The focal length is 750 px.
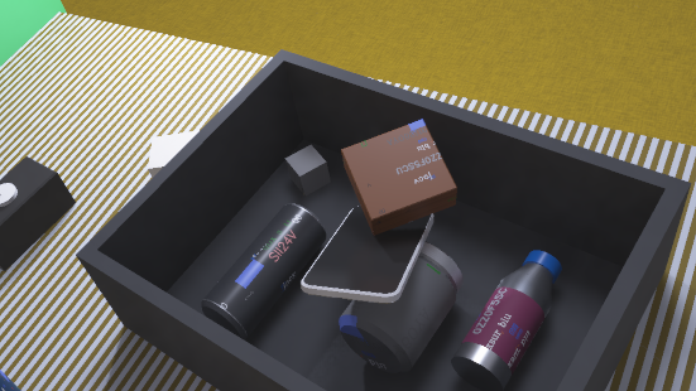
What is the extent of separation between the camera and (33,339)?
0.725 metres

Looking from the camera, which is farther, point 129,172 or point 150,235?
point 129,172

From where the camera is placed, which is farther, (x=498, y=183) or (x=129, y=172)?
(x=129, y=172)

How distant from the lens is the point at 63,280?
768 mm

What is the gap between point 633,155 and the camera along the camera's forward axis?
2.548 feet

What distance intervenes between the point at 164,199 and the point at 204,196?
0.183ft

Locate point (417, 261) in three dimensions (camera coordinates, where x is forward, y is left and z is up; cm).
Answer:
(63.8, -5.7, -5.5)

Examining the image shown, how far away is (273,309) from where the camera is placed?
710mm

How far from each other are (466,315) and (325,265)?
154mm

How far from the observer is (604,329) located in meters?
0.529

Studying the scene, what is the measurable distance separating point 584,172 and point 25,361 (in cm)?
54.3

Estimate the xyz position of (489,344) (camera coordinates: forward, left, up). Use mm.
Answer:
(610, -111, -118)

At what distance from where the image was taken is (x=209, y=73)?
3.137 feet

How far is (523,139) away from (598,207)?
0.278 feet

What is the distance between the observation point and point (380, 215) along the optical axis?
617 mm

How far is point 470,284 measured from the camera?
701 millimetres
